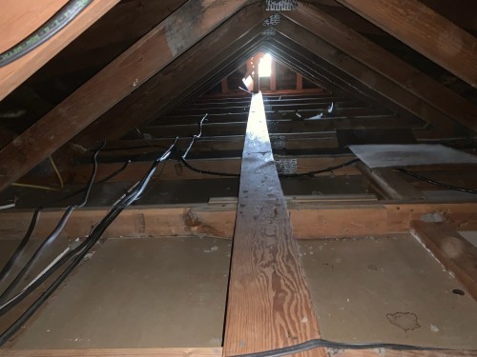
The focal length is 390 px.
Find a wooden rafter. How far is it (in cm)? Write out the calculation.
Location: (172, 81)
Opposite edges: (80, 144), (263, 14)
Apparent size = sqrt((263 - 80)^2 + (144 - 14)^2) = 224 px
True size ≈ 127.8 cm
Depth = focal length * true size / apparent size = 390 * 127.8 / 224 = 222.5 cm
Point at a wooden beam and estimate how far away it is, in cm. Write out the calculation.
Location: (287, 126)
Opposite edges: (142, 129), (421, 122)
Apparent size = sqrt((421 - 142)^2 + (129 - 122)^2) = 279 px
True size ≈ 186.2 cm
Depth = focal length * true size / apparent size = 390 * 186.2 / 279 = 260.3 cm
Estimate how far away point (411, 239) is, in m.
1.25
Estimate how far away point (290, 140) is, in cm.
220.4
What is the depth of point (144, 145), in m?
2.35
